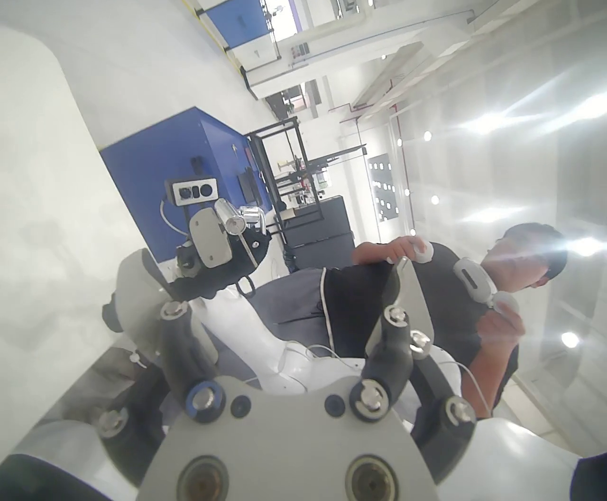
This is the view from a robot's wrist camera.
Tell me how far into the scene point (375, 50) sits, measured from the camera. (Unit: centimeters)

Maybe 436.7 cm.

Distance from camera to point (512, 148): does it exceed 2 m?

yes

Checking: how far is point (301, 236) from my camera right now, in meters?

Its depth is about 4.820 m.

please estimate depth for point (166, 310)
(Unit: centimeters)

Its depth is about 8.7 cm.

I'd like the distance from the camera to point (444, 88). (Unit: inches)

About 164.3 in.

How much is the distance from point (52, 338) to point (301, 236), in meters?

That's roughly 4.556 m.

